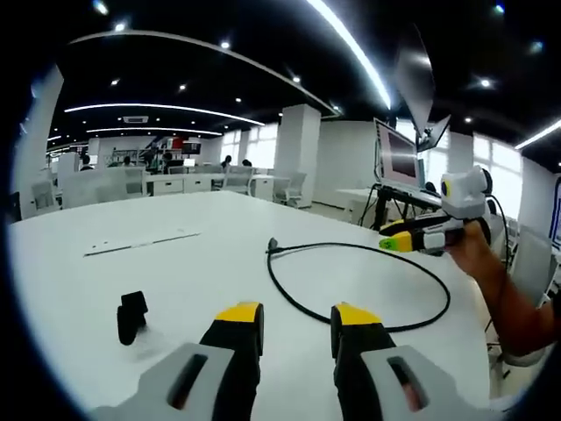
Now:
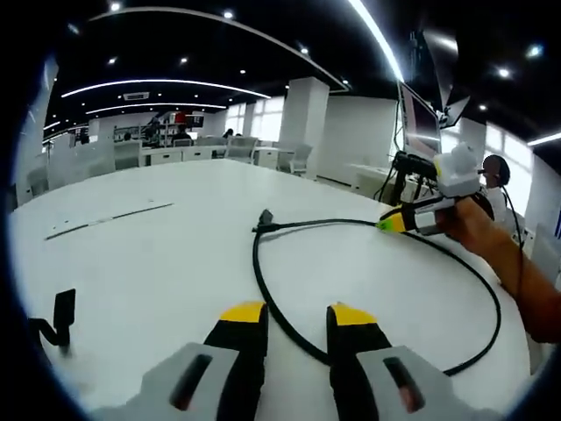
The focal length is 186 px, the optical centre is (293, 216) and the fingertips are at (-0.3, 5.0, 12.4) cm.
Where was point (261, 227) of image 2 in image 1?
[271, 250]
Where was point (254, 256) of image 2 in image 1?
[271, 267]
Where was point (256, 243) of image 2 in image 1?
[269, 261]
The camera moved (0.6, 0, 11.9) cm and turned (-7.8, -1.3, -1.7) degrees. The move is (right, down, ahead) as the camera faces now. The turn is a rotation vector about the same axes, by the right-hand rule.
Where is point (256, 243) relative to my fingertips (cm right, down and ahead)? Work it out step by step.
Same point in image 1: (269, 261)
Lens distortion: small
Corrected for the turn = (269, 261) rotated by (7.8, 1.3, 1.7) degrees = (273, 234)
Disparity in x = 273 - 256 = 17 px
Pixels from centre = 273 - 293 = -20 px
Depth = (focal length * move right - pixels from centre * move ahead) / disparity = (186 * 0.6 - (-20) * 11.9) / 17 = (111.6 - (-238)) / 17 = 349.6 / 17 = 20.6 cm
Right of the camera = (x - centre x) * depth / focal length = (256 - 293) * 20.6 / 186 = -4.1 cm
Down from the camera = (y - centre y) * depth / focal length = (243 - 216) * 20.6 / 186 = 3.0 cm
From the fingertips = (right, down, depth) - fingertips = (-4.1, 3.0, 20.6) - (-0.3, 5.0, 12.4) = (-3.8, -2.0, 8.2) cm
Would the fingertips close on that exact spot? no
